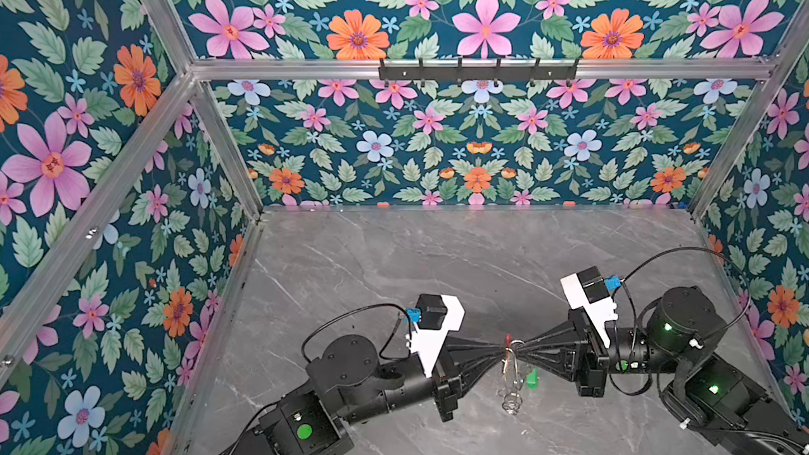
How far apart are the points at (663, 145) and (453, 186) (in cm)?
52.5
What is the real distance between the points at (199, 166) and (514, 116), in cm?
71.5
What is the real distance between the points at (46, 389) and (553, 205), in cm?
108.5
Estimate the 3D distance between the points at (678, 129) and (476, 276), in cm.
58.8
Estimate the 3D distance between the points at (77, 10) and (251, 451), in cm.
70.6
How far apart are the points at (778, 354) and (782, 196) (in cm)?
33.3
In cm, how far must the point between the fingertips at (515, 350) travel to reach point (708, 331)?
21.7
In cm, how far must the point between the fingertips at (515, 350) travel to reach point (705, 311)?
21.9
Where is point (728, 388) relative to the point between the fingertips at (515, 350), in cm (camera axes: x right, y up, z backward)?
23.0, -3.0, 6.4
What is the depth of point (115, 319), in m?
0.785
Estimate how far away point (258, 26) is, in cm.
89.1
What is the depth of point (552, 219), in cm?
121.6
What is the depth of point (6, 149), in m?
0.595
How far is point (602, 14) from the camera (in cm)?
87.9
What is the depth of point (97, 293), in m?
0.743
